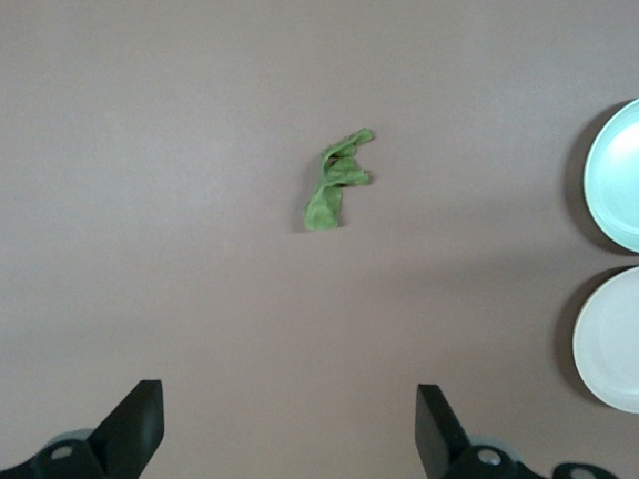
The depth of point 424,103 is 536 millimetres.
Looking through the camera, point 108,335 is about 581 millimetres away.
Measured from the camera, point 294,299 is 570 millimetres away.
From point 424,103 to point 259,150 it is 215 millimetres.
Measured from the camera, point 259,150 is 546 millimetres away.
